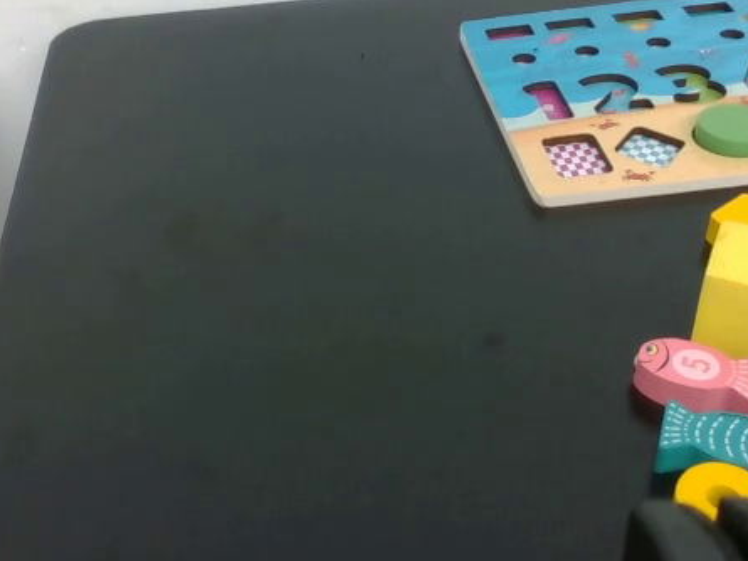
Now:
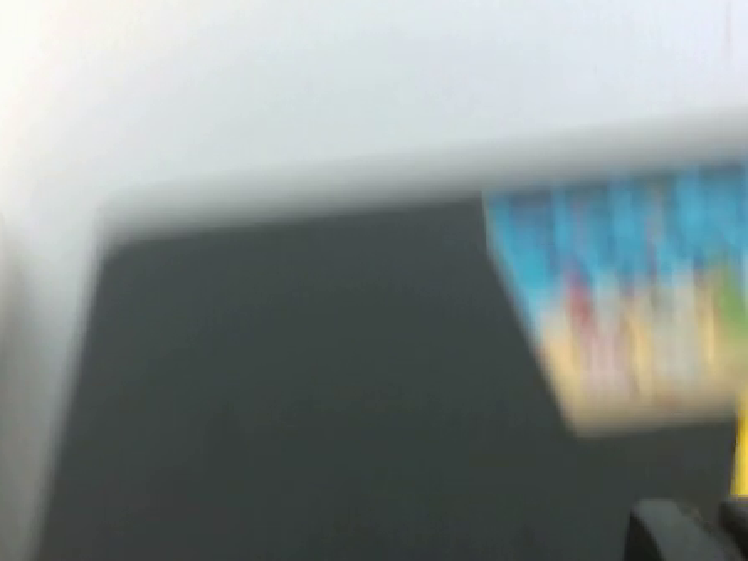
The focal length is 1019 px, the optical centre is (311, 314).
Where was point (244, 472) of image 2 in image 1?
[192, 262]
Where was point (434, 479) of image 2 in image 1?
[386, 270]
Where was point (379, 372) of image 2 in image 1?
[333, 163]
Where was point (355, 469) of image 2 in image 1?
[306, 260]
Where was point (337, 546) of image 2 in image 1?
[285, 334]
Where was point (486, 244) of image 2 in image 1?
[451, 32]
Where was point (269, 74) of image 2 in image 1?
out of view
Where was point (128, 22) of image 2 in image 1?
out of view
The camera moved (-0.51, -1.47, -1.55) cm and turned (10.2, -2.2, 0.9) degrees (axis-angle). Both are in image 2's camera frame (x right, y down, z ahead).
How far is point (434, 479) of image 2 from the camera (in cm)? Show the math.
Match in image 1: (386, 270)
Lens distortion: small
With the camera's turn undone = (386, 270) rotated by (-10.2, 2.2, -0.9) degrees = (427, 451)
Disparity in y = 451 - 479 = -28 px
Pixels from centre = 451 - 314 = 137 px
Depth = (focal length × move down - pixels from centre × move ahead) / disparity = (1019 × (-1.47) - 137 × (-1.55)) / (-28) = (-1497.93 - (-212.35)) / (-28) = -1285.58 / (-28) = 45.9 cm
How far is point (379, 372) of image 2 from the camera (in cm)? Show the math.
Match in image 1: (333, 163)
Lens distortion: small
With the camera's turn undone = (333, 163) rotated by (-10.2, 2.2, -0.9) degrees = (371, 345)
Disparity in y = 345 - 372 = -27 px
Pixels from centre = 345 - 314 = 31 px
Depth = (focal length × move down - pixels from centre × move ahead) / disparity = (1019 × (-1.47) - 31 × (-1.55)) / (-27) = (-1497.93 - (-48.05)) / (-27) = -1449.88 / (-27) = 53.7 cm
